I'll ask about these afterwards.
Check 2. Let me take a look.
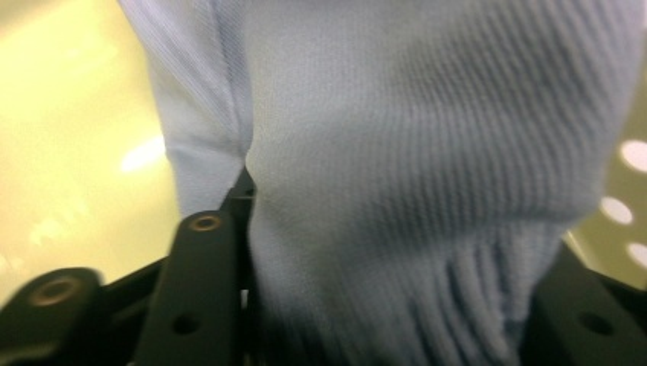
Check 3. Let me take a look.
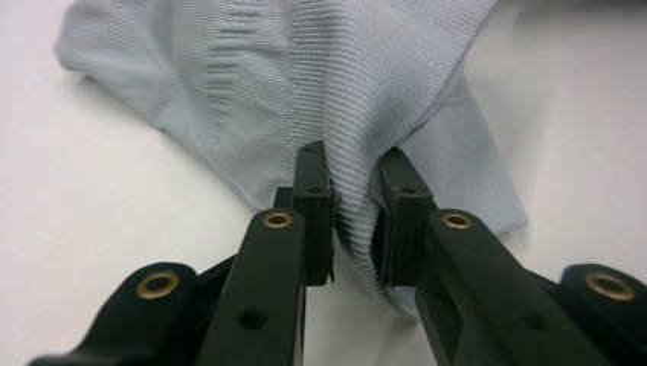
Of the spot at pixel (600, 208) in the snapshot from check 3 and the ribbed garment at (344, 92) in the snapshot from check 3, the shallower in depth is the ribbed garment at (344, 92) in the snapshot from check 3.
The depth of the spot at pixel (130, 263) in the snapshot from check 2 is 13.9 centimeters.
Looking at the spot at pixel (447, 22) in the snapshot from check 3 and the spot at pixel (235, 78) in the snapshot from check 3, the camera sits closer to the spot at pixel (447, 22) in the snapshot from check 3.
